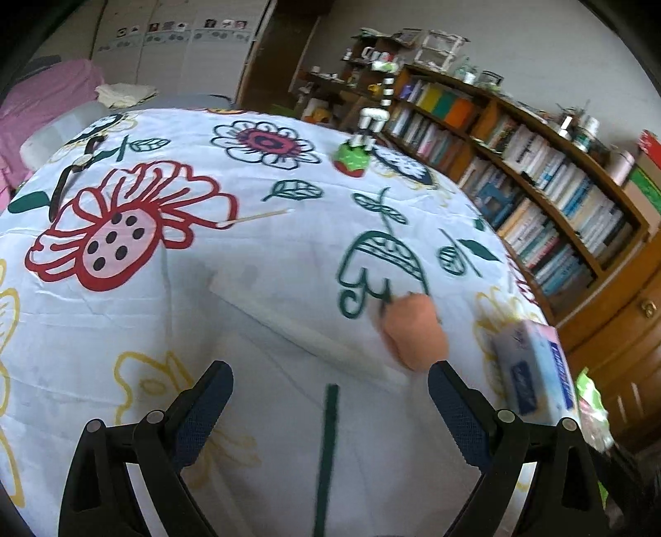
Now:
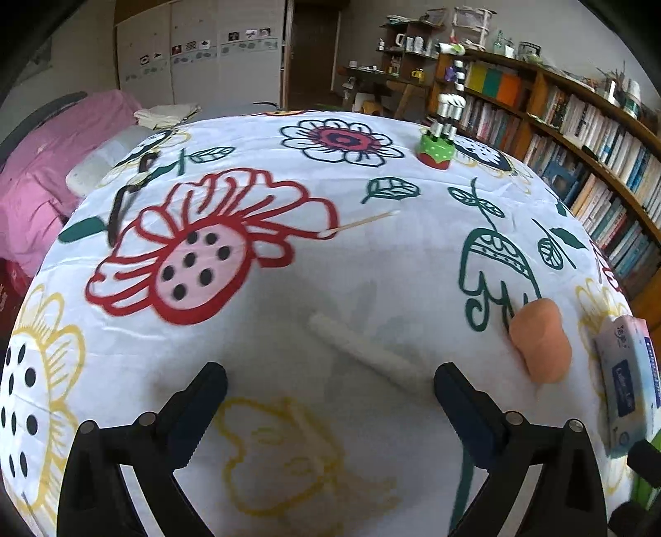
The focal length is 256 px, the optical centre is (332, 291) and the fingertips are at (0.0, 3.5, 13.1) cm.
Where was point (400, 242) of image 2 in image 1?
[289, 236]
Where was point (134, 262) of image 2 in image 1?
[68, 236]
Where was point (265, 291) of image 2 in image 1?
[164, 267]
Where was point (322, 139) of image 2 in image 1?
[248, 140]
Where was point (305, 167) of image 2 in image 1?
[224, 165]
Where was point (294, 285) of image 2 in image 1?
[189, 264]
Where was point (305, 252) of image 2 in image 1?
[203, 238]
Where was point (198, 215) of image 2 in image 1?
[124, 199]
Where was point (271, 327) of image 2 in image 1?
[166, 296]
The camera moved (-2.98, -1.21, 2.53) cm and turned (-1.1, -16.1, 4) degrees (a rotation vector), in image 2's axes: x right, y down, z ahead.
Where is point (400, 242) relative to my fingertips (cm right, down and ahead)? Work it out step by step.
In image 1: (289, 236)
Lens distortion: too large to triangulate
Estimated depth ≈ 17.4 cm
Right of the camera ≈ 4.8 cm
Down from the camera ≈ -3.4 cm
From the fingertips = (right, down, depth) − fingertips = (4.8, -3.4, 17.4) − (0.0, 3.5, 13.1) = (4.8, -6.9, 4.3) cm
Would closing now pinch that exact spot? no
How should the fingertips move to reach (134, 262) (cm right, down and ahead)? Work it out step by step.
In image 1: (68, 236)
Lens distortion: too large to triangulate
Estimated depth ≈ 14.4 cm
Right of the camera ≈ -14.4 cm
Down from the camera ≈ -2.1 cm
From the fingertips = (right, down, depth) − fingertips = (-14.4, -2.1, 14.4) − (0.0, 3.5, 13.1) = (-14.4, -5.6, 1.3) cm
Would closing now pinch that exact spot? no
